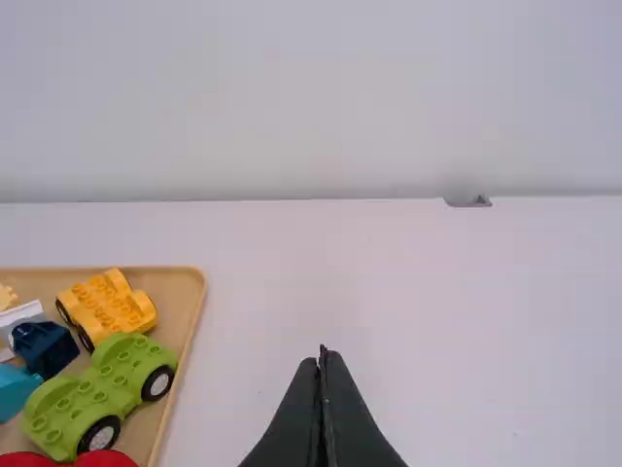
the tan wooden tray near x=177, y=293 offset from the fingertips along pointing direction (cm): 25.2
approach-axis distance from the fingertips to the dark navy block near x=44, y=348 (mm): 151
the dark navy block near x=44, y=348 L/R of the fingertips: left
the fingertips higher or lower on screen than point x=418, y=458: higher
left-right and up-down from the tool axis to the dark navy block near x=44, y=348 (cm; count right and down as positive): -21.2, 13.1
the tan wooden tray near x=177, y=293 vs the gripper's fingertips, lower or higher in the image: higher
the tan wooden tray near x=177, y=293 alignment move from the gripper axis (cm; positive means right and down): -14.6, 14.9
